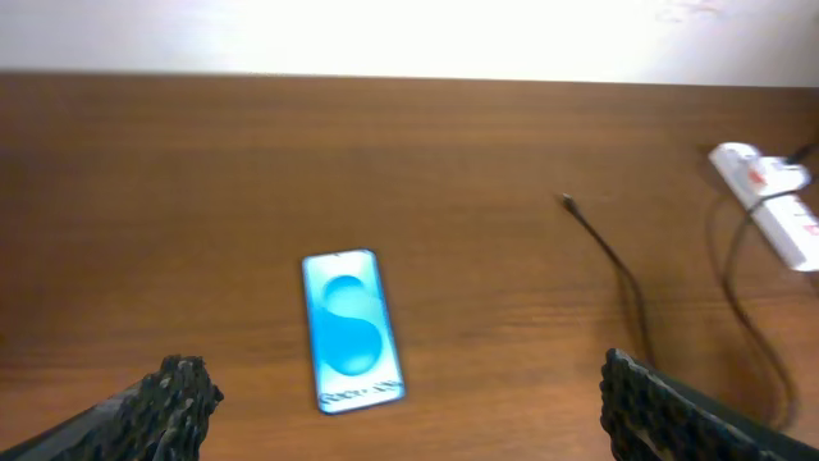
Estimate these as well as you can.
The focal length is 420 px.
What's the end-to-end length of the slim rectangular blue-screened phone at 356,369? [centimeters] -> About 15.4 cm.
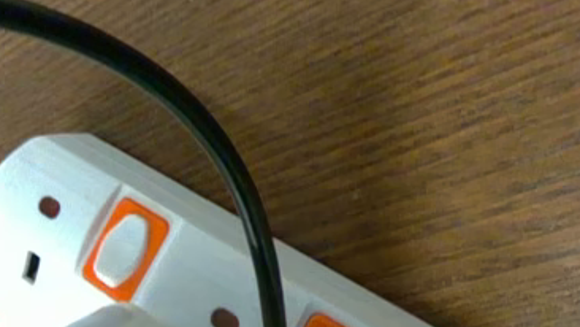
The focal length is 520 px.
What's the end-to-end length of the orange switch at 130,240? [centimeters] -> About 2.2 cm.
